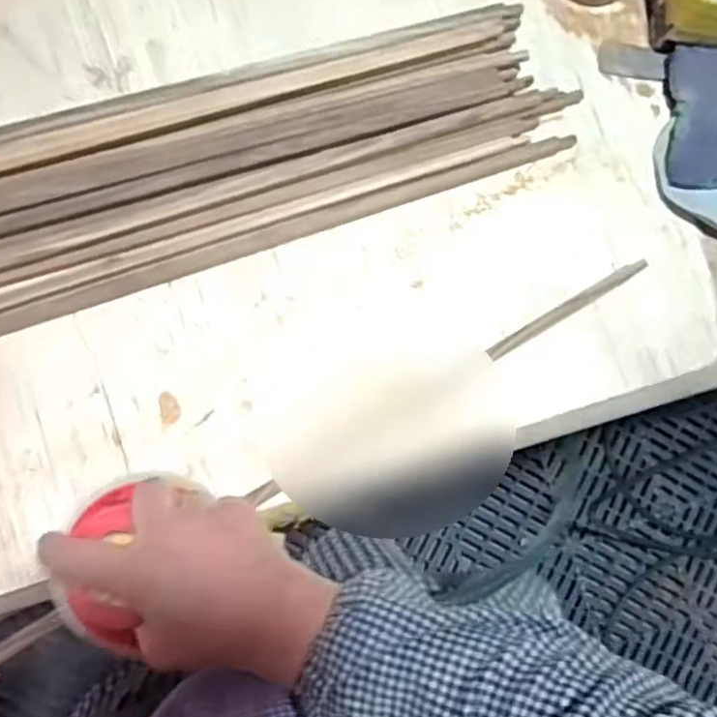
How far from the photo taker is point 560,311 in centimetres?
53.1

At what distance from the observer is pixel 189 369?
0.500 meters

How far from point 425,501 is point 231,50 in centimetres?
34.2

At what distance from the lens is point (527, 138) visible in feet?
1.777

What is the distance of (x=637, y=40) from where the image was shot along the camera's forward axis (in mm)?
570

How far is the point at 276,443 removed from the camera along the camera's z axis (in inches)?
19.70

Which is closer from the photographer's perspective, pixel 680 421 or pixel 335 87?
pixel 335 87

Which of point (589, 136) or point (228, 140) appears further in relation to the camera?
point (589, 136)

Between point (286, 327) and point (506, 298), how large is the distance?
16.0 centimetres

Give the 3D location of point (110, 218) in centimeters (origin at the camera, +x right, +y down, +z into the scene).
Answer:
(-16.0, -9.0, 49.5)

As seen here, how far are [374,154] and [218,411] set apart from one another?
206mm

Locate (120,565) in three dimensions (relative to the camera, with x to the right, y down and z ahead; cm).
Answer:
(-12.1, 10.7, 37.1)

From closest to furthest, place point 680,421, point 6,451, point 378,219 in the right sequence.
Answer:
point 6,451
point 378,219
point 680,421

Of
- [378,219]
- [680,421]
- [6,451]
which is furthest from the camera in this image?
[680,421]

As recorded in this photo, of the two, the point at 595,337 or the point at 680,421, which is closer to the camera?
the point at 595,337

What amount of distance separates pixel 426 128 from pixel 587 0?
168 millimetres

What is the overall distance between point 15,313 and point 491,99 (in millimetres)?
357

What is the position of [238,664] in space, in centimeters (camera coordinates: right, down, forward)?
(-5.7, 14.7, 34.1)

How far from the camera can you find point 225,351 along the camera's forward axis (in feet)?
1.652

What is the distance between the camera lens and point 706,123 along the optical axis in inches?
21.68

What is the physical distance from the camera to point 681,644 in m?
1.200

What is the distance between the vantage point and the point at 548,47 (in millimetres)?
559

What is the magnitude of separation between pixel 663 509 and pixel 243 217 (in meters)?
1.008
